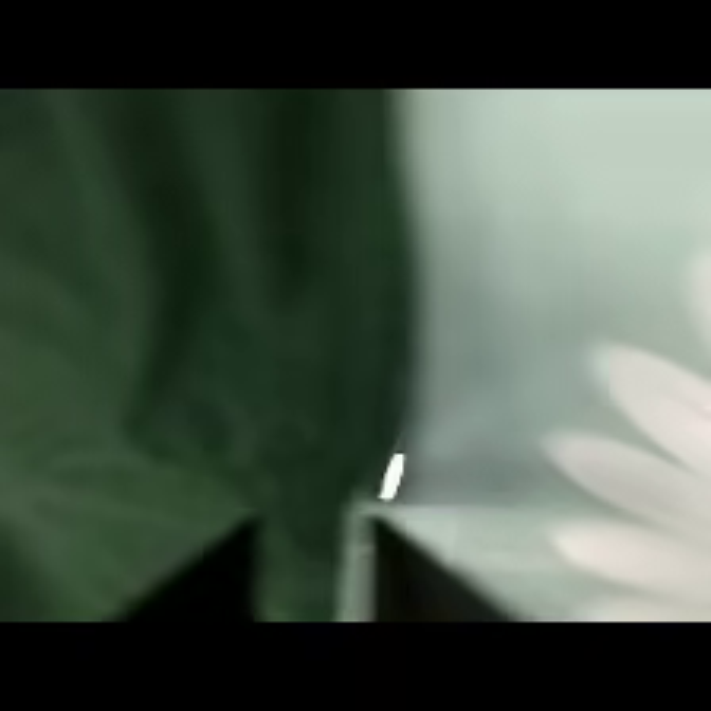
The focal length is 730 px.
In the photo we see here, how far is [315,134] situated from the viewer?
0.424ft

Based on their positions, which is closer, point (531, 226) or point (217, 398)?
point (531, 226)

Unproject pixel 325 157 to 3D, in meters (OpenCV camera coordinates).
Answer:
(0.003, -0.043, 0.131)

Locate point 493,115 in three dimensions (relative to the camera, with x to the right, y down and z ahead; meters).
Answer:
(0.030, -0.045, 0.117)

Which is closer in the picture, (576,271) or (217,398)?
(576,271)

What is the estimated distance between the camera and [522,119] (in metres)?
0.115

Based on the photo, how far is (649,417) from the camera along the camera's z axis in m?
0.130

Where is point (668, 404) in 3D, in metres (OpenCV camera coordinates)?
(0.062, 0.001, 0.126)

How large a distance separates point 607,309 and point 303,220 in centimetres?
5.7

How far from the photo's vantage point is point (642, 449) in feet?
0.432

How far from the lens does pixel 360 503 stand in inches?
6.78

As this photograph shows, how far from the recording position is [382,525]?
0.174 m

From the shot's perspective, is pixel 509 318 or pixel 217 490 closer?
pixel 509 318

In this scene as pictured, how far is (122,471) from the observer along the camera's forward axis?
0.210 m

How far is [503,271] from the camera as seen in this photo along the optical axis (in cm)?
12.9

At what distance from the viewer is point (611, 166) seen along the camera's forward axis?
113 millimetres

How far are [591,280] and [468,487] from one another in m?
0.054

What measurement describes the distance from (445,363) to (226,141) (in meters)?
0.060

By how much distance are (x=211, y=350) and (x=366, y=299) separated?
0.151 feet

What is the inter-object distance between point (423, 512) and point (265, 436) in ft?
0.138

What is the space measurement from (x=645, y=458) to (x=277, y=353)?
77 millimetres
